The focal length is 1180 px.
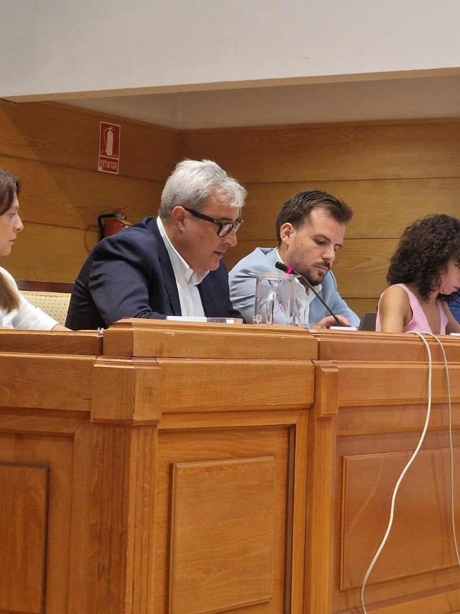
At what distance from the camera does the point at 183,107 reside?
6946 mm

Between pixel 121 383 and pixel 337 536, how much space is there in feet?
2.23

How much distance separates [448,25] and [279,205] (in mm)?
2106

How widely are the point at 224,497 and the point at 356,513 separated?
0.42m

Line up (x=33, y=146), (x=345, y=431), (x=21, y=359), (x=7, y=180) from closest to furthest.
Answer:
(x=21, y=359) → (x=345, y=431) → (x=7, y=180) → (x=33, y=146)

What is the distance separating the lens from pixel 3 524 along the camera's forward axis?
2.01 m

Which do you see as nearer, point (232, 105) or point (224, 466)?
point (224, 466)

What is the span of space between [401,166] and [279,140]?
0.76 metres

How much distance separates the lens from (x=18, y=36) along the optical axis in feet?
19.0

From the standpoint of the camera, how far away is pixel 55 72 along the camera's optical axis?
5678mm

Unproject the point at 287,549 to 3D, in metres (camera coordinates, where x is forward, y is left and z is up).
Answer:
(2.22, -0.11, -0.46)

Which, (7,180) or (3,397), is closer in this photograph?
(3,397)

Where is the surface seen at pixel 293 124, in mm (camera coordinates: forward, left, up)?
(6642, -361, 1034)

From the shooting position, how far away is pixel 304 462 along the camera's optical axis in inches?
88.7

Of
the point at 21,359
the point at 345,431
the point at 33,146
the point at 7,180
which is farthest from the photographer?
the point at 33,146

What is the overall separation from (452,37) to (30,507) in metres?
3.31

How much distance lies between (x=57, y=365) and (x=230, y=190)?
963 mm

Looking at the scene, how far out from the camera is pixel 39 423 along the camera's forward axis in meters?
1.98

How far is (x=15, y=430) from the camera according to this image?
2.00 metres

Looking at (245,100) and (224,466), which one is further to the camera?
(245,100)

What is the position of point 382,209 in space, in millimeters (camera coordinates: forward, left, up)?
(6367, -830, 528)

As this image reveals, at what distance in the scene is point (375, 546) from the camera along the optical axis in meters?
2.45

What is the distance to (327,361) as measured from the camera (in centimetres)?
232
